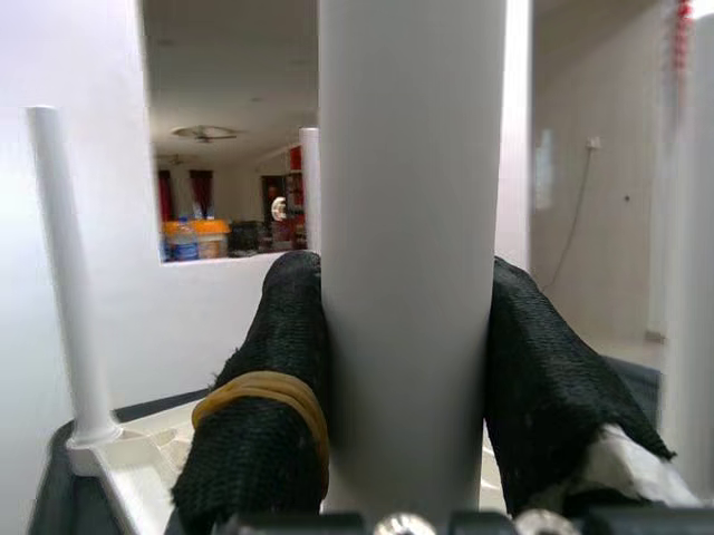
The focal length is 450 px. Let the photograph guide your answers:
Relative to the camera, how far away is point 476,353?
0.074 metres

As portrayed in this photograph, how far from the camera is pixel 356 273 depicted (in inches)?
2.77

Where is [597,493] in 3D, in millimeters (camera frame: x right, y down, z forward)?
(34, 32, 63)

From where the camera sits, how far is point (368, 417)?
0.074m

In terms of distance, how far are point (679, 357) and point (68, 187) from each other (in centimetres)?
57.7

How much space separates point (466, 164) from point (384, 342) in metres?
0.029

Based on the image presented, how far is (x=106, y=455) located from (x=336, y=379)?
457 mm

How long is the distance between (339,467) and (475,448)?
24mm

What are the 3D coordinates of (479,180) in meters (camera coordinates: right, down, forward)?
(0.019, -0.012, 0.069)

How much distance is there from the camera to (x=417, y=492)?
0.254ft

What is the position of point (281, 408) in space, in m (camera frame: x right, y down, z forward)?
(-0.009, 0.018, 0.057)

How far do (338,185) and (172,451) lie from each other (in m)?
0.452

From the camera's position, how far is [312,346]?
0.224 feet

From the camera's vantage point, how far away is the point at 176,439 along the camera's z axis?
46.3cm

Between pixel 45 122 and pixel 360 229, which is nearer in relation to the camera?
pixel 360 229

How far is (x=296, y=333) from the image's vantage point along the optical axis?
6.8 cm

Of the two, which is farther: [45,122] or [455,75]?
[45,122]

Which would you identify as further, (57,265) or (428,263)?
(57,265)

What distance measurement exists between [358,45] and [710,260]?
323 mm

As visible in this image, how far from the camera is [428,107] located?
0.208 ft

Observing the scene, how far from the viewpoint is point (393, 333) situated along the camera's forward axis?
69 mm
